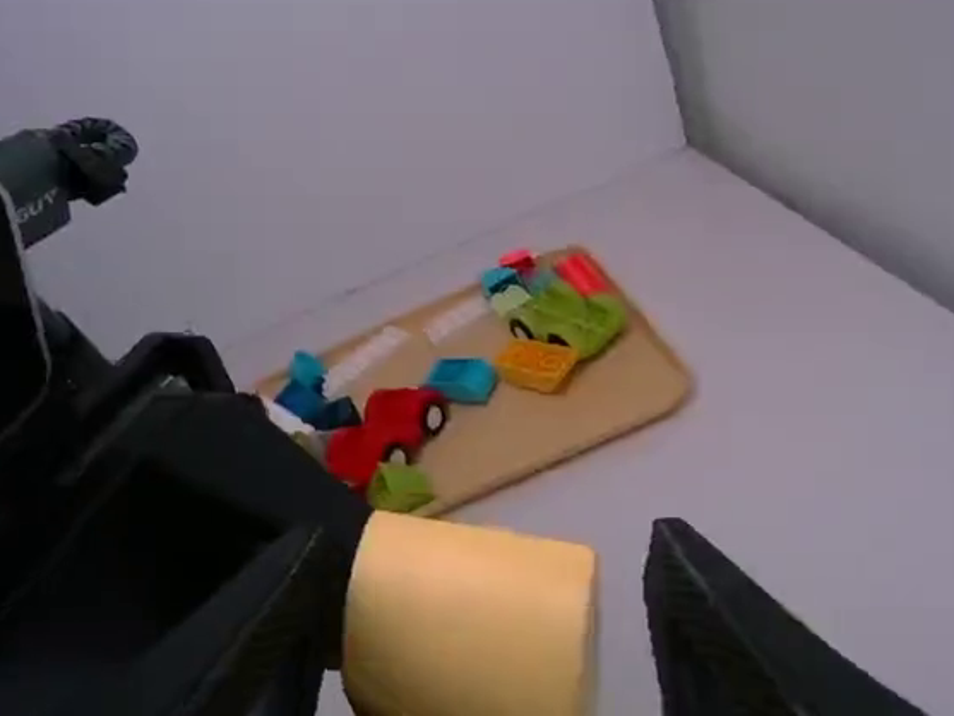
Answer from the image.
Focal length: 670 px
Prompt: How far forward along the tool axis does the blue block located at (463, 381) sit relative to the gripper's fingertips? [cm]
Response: around 38.3 cm

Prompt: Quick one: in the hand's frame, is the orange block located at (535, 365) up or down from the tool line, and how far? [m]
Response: down: 0.188 m

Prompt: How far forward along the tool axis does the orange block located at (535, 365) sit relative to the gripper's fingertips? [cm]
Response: around 37.5 cm

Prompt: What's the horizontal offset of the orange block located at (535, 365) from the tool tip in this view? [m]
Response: right: 0.034 m

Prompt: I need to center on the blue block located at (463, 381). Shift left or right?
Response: left

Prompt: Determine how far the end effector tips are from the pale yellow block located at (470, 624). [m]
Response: around 0.015 m

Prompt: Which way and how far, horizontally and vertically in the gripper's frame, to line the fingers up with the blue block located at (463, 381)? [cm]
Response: left: 2.1 cm and down: 20.6 cm

